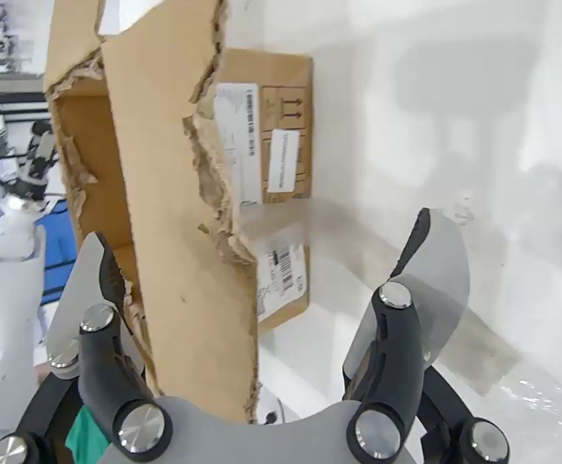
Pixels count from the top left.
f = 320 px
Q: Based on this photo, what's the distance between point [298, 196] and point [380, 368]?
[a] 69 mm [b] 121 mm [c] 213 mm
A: c
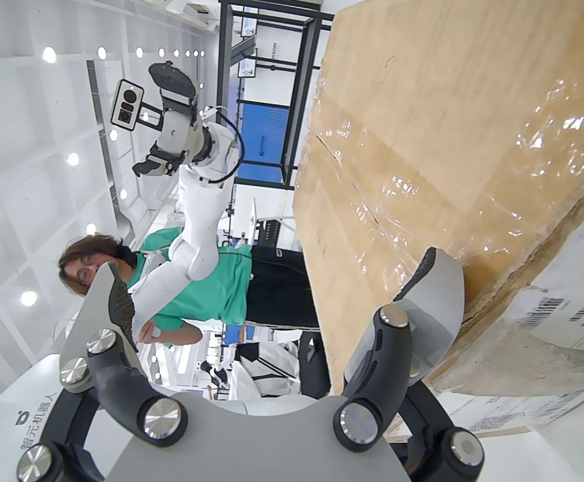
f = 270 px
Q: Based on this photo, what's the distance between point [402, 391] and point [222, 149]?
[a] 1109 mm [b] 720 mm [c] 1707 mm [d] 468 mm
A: d
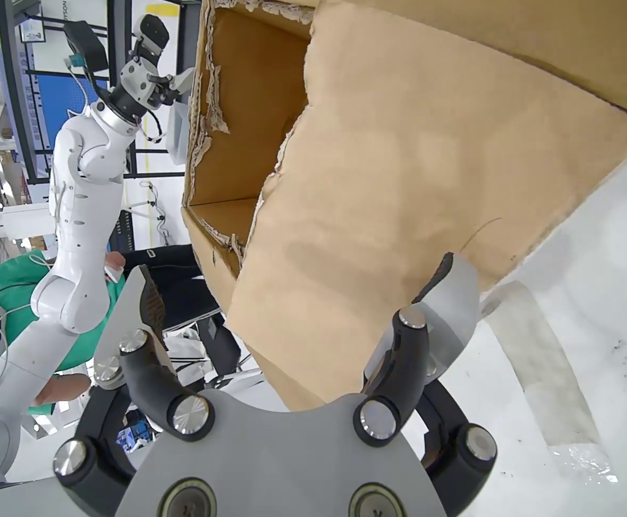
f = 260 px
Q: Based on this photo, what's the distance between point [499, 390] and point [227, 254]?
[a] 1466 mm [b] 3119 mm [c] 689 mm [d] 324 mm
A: d
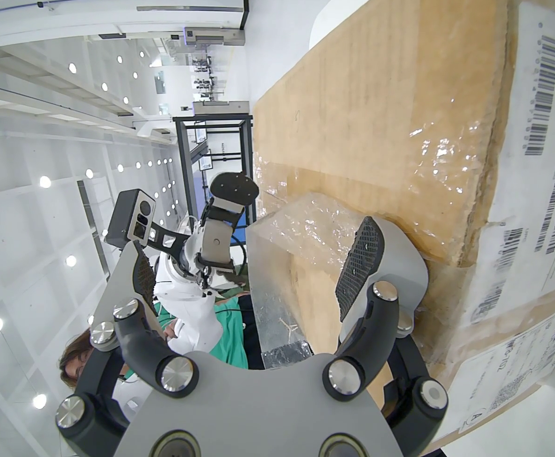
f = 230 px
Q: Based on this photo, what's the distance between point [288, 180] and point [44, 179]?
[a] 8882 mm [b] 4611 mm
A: b
